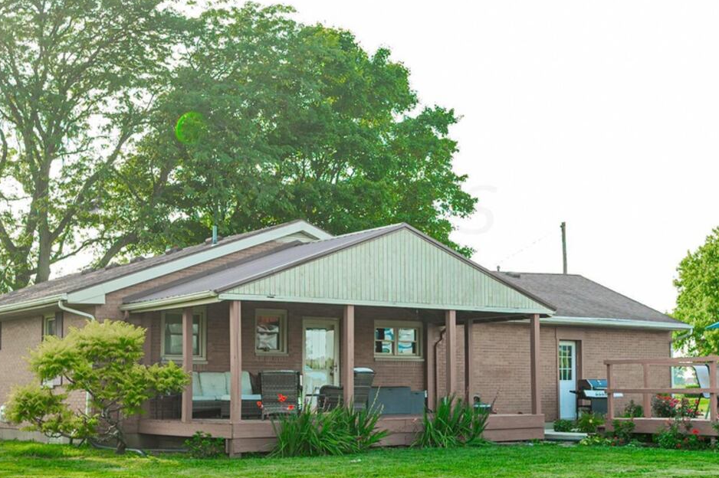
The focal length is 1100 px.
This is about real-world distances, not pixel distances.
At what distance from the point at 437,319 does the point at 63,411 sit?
8376mm

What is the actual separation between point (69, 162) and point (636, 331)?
16.6 metres

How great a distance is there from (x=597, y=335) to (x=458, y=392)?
180 inches

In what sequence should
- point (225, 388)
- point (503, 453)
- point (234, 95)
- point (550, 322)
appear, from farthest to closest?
point (234, 95), point (550, 322), point (225, 388), point (503, 453)

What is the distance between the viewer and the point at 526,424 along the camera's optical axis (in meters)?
19.4

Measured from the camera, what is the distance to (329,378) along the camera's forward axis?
21.3 metres

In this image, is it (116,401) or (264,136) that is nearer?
(116,401)

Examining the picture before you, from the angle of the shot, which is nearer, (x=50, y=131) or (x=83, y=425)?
(x=83, y=425)

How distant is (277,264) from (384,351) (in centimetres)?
468

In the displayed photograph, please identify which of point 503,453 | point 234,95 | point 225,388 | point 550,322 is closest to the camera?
point 503,453

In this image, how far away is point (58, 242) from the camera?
33985mm

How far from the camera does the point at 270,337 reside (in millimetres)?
20566

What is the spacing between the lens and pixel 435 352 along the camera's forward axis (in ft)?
74.2

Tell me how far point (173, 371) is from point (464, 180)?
22.2m

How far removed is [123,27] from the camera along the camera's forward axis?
103 feet

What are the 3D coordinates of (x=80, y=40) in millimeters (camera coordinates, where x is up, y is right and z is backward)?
(5659, -7946, -31277)

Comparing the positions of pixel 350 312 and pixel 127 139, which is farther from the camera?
pixel 127 139

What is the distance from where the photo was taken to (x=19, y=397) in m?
16.4

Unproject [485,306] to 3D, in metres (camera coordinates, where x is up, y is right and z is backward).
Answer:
(-1.20, 2.24, -19.56)

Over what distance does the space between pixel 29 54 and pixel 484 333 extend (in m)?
15.5

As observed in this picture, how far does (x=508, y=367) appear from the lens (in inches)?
989

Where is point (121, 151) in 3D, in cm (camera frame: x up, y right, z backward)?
(259, -701, -3247)

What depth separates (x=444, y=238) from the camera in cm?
3570
